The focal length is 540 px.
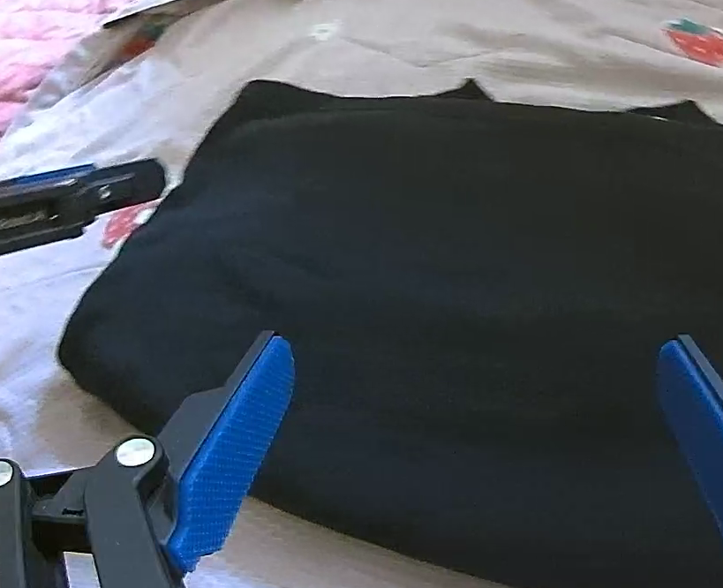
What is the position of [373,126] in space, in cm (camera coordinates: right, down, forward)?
(0.5, -8.7, 27.5)

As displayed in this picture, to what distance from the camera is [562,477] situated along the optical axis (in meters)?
0.162

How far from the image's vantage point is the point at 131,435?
234 mm

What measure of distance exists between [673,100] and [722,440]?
263mm

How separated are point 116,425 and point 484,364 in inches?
6.97

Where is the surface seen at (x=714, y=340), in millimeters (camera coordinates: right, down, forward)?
(128, 22, 170)

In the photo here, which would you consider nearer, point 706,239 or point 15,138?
point 706,239

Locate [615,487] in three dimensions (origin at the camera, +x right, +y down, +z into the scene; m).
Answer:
(0.078, 0.066, 0.155)

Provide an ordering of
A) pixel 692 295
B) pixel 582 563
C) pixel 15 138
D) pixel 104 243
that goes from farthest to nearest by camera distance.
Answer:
pixel 15 138 > pixel 104 243 > pixel 692 295 > pixel 582 563

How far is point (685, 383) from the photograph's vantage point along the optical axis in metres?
0.092

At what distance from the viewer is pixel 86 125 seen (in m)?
0.471

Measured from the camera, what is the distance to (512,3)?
37.3 centimetres

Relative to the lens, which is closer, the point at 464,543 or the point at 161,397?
the point at 464,543

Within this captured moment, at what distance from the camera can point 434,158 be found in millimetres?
254

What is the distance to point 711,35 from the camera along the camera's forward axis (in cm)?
27.4

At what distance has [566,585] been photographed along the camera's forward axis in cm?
14.2

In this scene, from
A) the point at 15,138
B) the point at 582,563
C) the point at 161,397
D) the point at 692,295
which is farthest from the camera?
the point at 15,138

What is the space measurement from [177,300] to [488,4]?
1.071 feet

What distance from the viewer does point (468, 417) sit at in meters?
0.180

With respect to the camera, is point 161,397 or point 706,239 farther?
point 161,397

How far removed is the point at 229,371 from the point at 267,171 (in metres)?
0.115

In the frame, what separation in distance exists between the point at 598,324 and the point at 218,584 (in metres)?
0.173

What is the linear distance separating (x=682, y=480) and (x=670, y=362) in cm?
7.8
